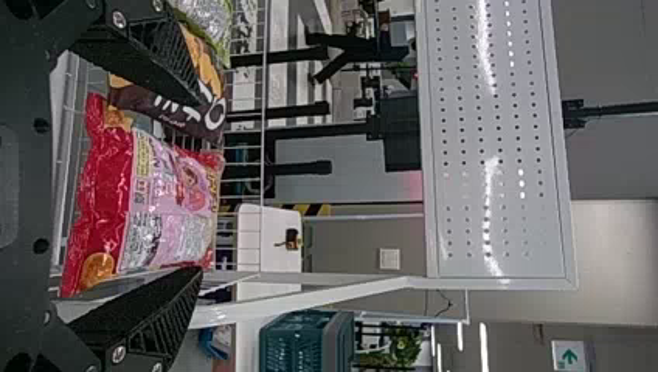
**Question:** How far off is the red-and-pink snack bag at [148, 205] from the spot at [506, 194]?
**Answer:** About 44.4 cm.

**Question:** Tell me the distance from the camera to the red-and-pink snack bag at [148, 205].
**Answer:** About 33.6 cm.

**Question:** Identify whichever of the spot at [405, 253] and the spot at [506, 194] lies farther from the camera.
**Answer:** The spot at [405, 253].

